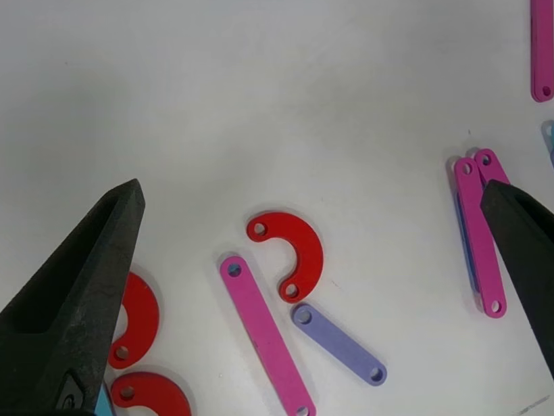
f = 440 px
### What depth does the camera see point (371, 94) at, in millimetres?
I'd say 349 mm.

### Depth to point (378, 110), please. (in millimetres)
Looks like 349 mm.

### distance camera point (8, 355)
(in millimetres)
It's about 71 mm away.

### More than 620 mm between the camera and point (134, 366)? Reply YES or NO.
NO

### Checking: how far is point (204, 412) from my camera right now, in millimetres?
Estimated at 303 mm.

